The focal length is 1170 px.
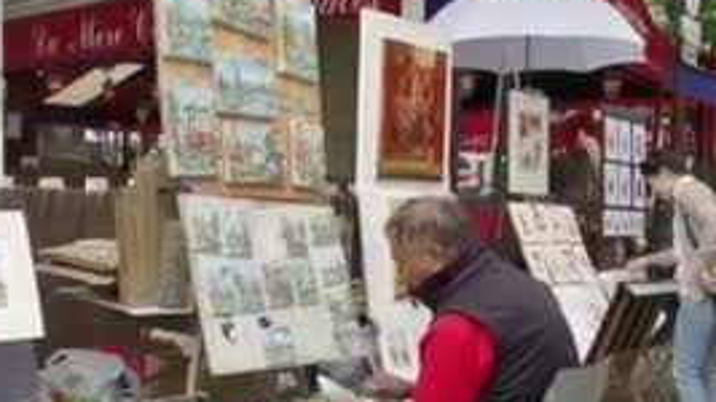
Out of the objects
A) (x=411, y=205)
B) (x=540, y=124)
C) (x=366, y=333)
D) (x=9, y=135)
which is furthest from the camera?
(x=9, y=135)

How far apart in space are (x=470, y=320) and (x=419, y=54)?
2244 millimetres

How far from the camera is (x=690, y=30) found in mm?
10062

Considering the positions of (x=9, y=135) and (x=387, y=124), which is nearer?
(x=387, y=124)

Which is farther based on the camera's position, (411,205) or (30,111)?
(30,111)

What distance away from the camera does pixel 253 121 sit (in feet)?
12.9

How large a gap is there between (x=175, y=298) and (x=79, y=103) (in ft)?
21.8

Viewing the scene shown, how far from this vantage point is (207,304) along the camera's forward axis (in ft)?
11.7

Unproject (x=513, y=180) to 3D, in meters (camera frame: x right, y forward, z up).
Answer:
(0.85, 6.35, 0.11)

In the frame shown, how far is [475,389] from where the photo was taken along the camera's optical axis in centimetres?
292

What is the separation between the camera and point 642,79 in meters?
9.56

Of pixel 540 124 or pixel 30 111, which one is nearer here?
pixel 540 124

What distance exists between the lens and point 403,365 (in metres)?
4.51

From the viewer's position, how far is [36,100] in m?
10.2

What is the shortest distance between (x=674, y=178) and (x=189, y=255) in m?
2.73

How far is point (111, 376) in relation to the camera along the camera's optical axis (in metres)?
4.13

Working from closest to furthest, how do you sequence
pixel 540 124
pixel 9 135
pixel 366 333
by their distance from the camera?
pixel 366 333
pixel 540 124
pixel 9 135

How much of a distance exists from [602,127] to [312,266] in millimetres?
3712

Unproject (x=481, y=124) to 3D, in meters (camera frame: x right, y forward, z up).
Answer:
(1.04, 9.85, 0.64)

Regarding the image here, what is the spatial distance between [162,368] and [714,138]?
390 inches

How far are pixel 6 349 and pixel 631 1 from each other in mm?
5593

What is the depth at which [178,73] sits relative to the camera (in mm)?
3615

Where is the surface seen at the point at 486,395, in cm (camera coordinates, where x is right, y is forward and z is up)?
(33, 296, -50)
